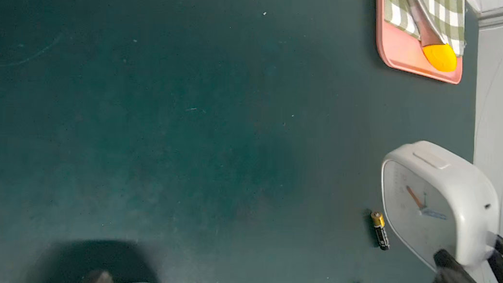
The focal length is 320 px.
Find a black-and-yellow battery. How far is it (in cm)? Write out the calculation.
Location: (374, 216)
Opposite edges: (376, 211), (385, 250)
Span in pixels = √((385 - 376)² + (250 - 211)²) = 40 px
Physical span ≈ 5.4 cm
Distance = focal length × physical span / span in pixels = 320 × 5.4 / 40 = 43.2 cm
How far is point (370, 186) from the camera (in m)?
0.410
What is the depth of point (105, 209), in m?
0.199
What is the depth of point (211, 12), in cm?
25.2
